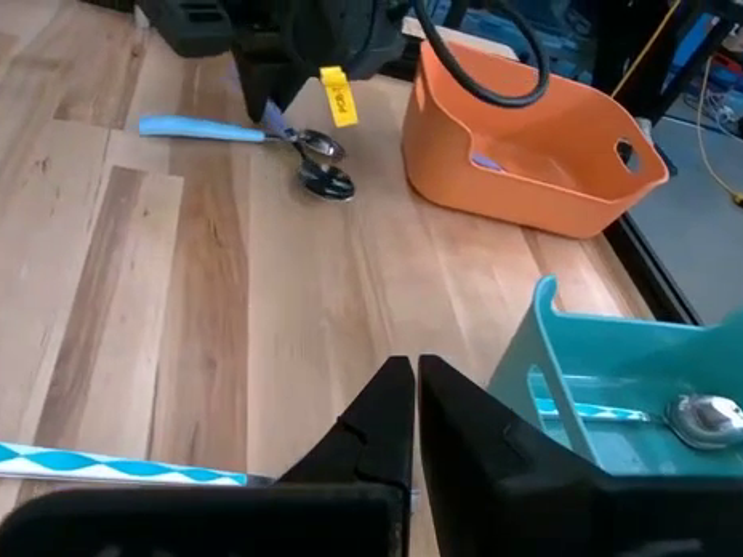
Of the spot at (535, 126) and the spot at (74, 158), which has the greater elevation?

the spot at (535, 126)

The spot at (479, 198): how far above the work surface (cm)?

2.2 cm

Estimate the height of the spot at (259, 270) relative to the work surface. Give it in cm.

0.0 cm

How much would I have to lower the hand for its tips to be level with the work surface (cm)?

14.9 cm

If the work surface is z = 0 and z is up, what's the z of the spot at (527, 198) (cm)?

3.4 cm

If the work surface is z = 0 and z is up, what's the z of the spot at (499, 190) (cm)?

3.5 cm

